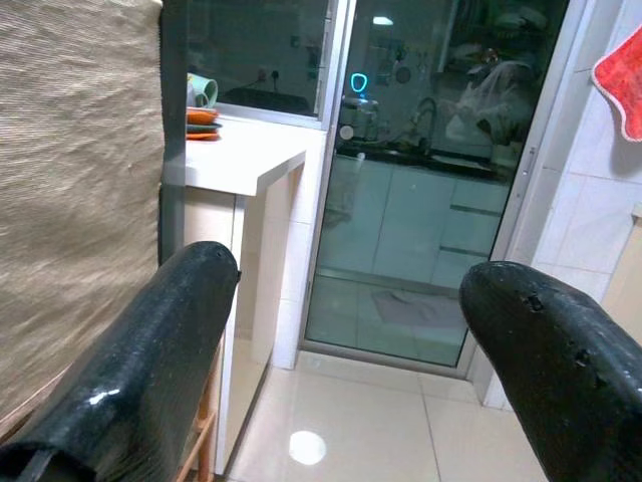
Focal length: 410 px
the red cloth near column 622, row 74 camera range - 35 in
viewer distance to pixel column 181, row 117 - 20 in
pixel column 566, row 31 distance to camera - 39 in
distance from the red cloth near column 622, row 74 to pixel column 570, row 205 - 12 in
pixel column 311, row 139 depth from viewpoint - 41 in
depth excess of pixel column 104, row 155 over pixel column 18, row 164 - 3 in
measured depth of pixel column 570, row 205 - 39 in
